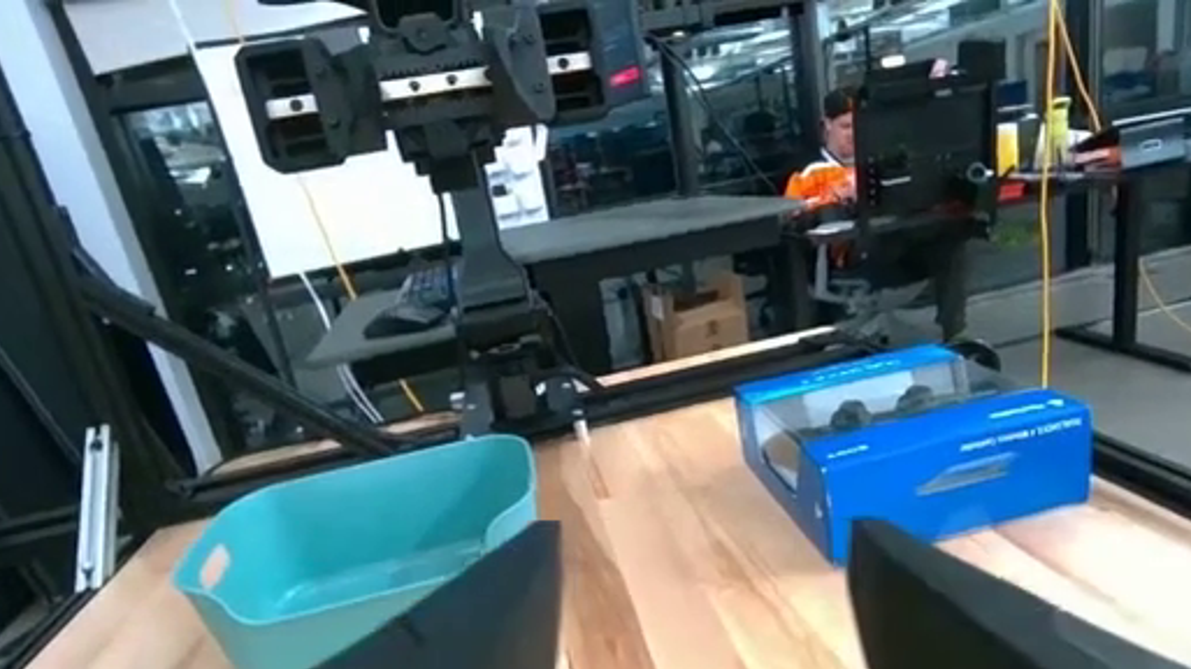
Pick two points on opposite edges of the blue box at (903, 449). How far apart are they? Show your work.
Actual size ~ 20.7 cm
Opposite edges: (762, 482), (1086, 408)
Apparent size = sqrt((1086 - 762)**2 + (482 - 408)**2) = 332 px
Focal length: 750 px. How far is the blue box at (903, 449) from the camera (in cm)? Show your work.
Depth = focal length * actual size / apparent size = 750 * 20.7 / 332 = 46.8 cm
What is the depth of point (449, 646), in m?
0.066
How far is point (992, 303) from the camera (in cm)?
366.4
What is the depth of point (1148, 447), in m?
2.158
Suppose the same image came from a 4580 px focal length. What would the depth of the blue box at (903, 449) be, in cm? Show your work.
Depth = focal length * actual size / apparent size = 4580 * 20.7 / 332 = 285.6 cm
